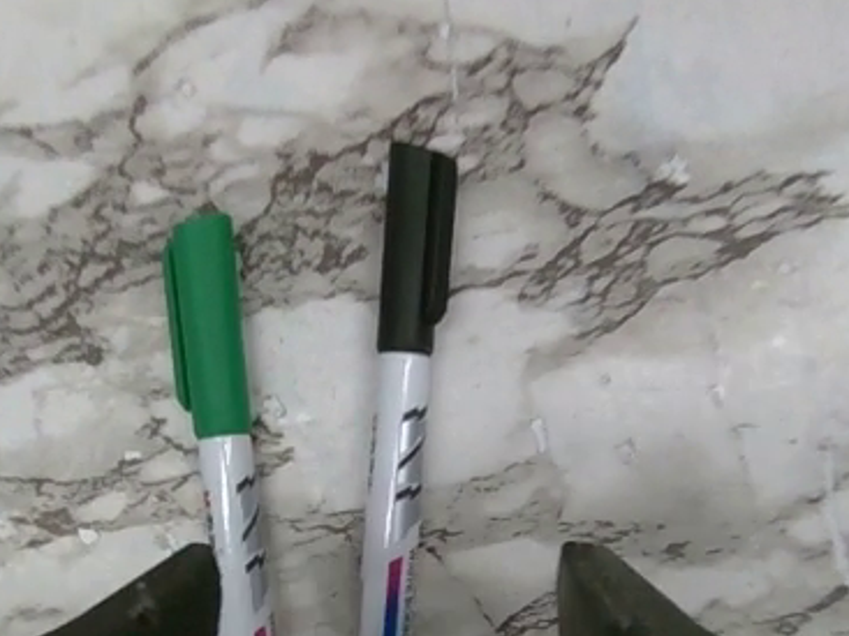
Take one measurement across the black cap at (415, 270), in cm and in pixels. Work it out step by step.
Actual size ≈ 3.9 cm
Opposite edges: (410, 352), (424, 147)
Size in pixels = sqrt((424 - 410)^2 + (352 - 147)^2) = 205 px
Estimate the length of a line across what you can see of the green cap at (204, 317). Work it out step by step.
Actual size ≈ 4.2 cm
Opposite edges: (195, 212), (215, 436)
Size in pixels = sqrt((215 - 195)^2 + (436 - 212)^2) = 225 px
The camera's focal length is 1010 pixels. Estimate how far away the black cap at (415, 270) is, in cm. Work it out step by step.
Distance from the camera = focal length * actual size / size in pixels = 1010 * 3.9 / 205 = 19.2 cm
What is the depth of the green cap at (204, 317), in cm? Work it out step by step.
Distance from the camera = focal length * actual size / size in pixels = 1010 * 4.2 / 225 = 18.9 cm
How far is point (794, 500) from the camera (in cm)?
19.6
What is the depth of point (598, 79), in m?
0.200
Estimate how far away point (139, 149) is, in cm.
19.8
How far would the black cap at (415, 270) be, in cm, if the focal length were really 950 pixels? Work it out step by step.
Distance from the camera = focal length * actual size / size in pixels = 950 * 3.9 / 205 = 18.1 cm
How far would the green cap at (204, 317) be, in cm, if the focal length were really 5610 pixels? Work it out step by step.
Distance from the camera = focal length * actual size / size in pixels = 5610 * 4.2 / 225 = 104.7 cm
